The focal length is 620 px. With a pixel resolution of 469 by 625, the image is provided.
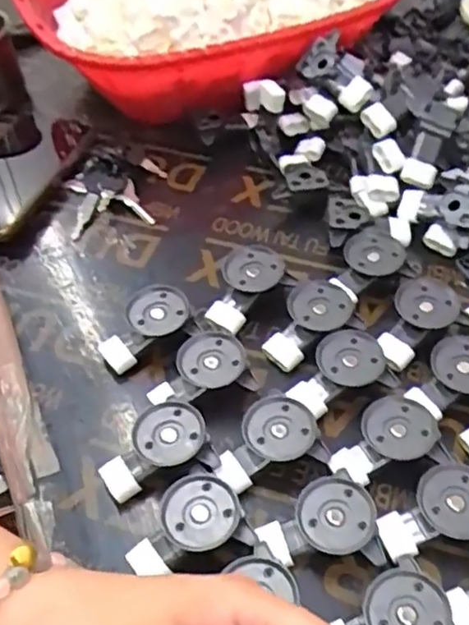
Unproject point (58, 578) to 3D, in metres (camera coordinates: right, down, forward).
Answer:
(-0.070, 0.105, 0.241)

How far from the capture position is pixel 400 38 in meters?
0.667

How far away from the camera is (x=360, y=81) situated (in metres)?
0.537

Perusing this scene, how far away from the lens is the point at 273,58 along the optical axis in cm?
56.7

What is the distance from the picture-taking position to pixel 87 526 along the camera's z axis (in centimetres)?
36.7

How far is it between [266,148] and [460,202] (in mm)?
179

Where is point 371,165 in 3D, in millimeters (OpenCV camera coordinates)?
(115, -121, 525)

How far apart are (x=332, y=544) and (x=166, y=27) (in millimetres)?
456

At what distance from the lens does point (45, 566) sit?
0.249m

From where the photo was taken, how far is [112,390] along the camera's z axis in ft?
1.401

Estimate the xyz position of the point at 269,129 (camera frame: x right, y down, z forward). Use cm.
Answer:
(3.2, -15.8, 55.9)

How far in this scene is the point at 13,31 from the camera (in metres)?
0.661

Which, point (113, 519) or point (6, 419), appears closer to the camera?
point (113, 519)

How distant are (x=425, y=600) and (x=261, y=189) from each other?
369 mm

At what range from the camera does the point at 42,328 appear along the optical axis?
46.1 centimetres

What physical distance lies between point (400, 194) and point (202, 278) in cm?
17.6

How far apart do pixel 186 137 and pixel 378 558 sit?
0.410m

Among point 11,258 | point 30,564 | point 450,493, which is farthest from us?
point 11,258

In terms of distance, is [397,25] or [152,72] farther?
[397,25]

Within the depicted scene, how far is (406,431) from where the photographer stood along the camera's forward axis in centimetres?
36.2

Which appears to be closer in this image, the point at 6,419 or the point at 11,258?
the point at 6,419

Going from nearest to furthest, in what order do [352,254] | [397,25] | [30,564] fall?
[30,564] < [352,254] < [397,25]

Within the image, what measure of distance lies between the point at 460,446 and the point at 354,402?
0.073 m
